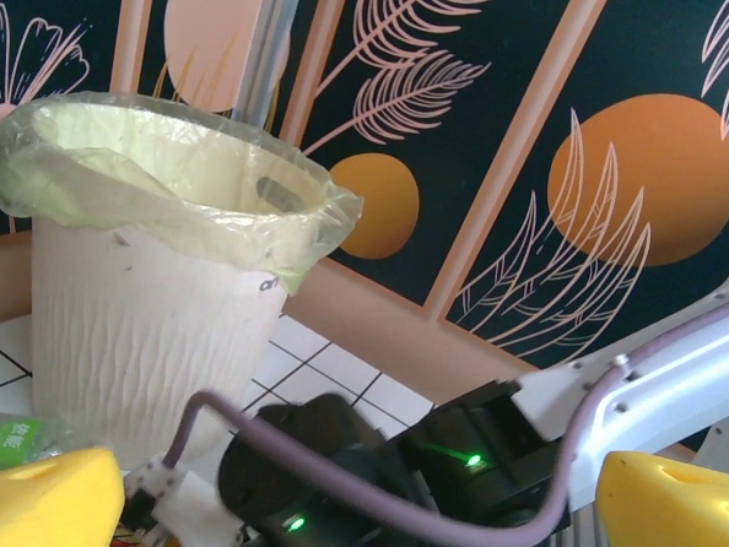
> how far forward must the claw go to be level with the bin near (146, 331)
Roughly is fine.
11 in
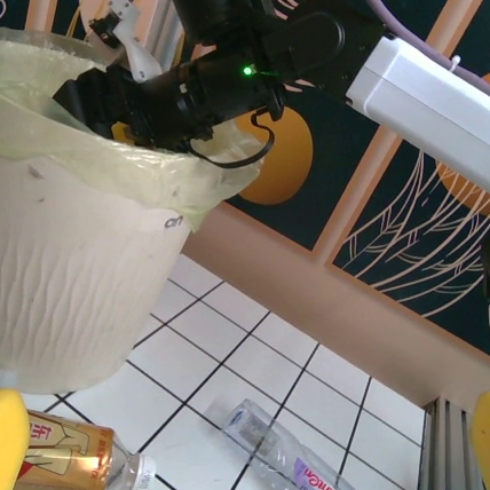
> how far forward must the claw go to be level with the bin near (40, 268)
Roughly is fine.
11 in
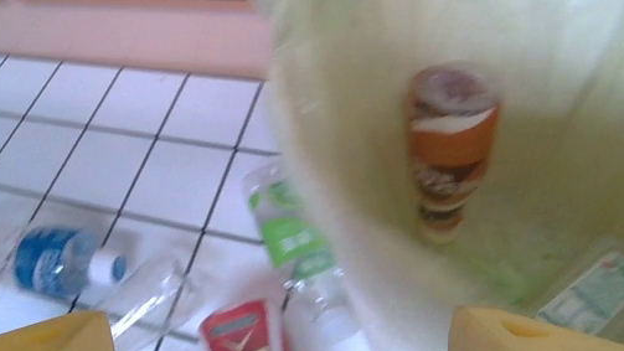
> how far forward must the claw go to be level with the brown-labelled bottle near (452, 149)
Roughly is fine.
9 in
